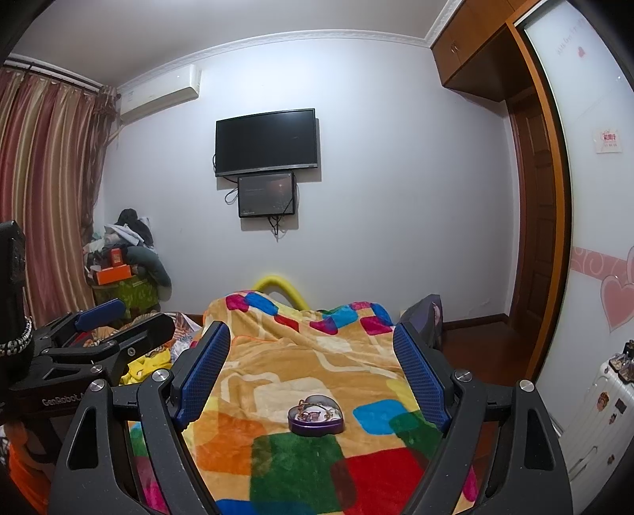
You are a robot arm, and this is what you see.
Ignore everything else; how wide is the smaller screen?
about 0.41 m
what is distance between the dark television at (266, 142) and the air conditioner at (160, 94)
about 1.12 m
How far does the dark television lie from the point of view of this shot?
about 1.52 m
